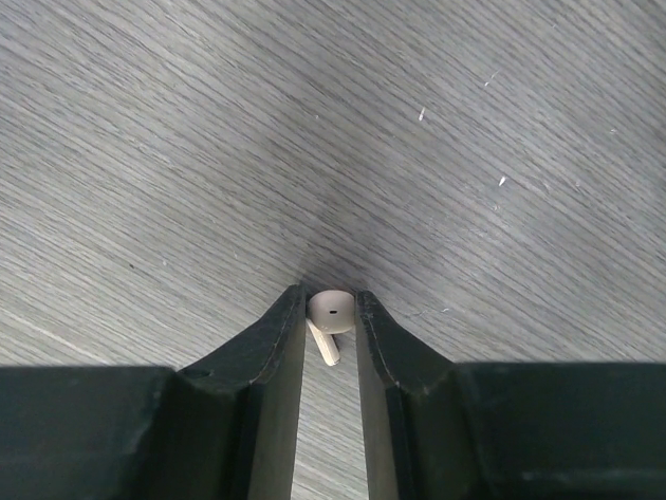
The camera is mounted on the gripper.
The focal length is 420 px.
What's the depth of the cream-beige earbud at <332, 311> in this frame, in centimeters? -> about 14.8cm
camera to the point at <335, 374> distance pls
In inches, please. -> about 6.4in
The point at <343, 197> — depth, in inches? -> about 5.5in
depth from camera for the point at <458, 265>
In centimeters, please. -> about 14.5cm
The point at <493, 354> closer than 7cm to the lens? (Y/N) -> N
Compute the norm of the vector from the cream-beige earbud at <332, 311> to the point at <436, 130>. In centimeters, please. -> about 7.0cm
